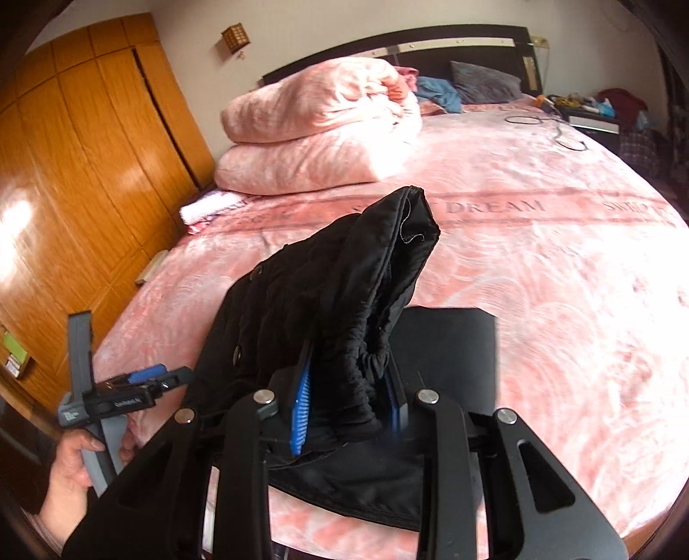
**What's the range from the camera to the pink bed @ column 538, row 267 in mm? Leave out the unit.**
309

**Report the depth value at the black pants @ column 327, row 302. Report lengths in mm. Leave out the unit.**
122

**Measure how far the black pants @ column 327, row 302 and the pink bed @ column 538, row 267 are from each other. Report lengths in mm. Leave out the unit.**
345

